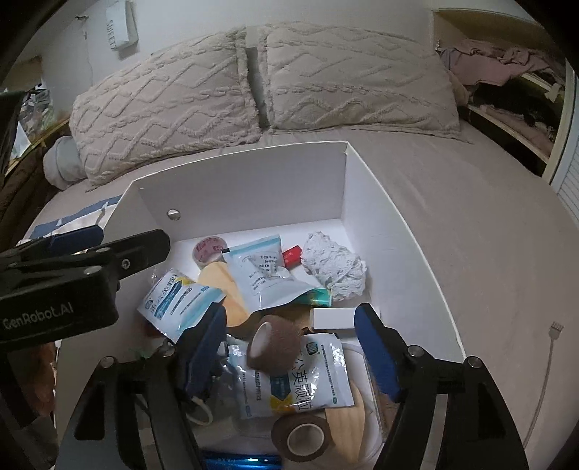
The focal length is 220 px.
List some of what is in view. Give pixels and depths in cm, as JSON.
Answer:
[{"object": "box", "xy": [239, 181], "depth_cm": 24.4}, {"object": "sachet", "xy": [300, 376], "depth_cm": 14.8}, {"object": "brown wrap roll", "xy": [273, 344], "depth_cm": 13.6}]

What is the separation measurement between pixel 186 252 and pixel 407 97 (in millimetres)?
715

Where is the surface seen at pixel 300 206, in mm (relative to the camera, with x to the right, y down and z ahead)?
(11, -54, 279)

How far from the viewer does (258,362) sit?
0.441 feet

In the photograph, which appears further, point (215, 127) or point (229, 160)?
point (215, 127)

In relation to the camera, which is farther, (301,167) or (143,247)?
(301,167)

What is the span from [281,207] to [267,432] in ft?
0.807

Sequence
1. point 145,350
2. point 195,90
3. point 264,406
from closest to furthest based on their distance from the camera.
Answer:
point 264,406 < point 145,350 < point 195,90

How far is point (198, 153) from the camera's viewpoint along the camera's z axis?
0.560 meters

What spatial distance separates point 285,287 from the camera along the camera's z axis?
20.0 centimetres

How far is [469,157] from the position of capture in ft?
1.453

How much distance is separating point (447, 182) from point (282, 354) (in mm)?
454

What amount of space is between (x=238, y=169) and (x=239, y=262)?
103 millimetres

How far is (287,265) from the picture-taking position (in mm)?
249

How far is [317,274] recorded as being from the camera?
221mm

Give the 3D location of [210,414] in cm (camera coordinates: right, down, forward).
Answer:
(-6.3, 12.9, 13.1)

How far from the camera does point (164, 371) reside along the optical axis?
58mm

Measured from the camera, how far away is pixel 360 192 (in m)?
0.202
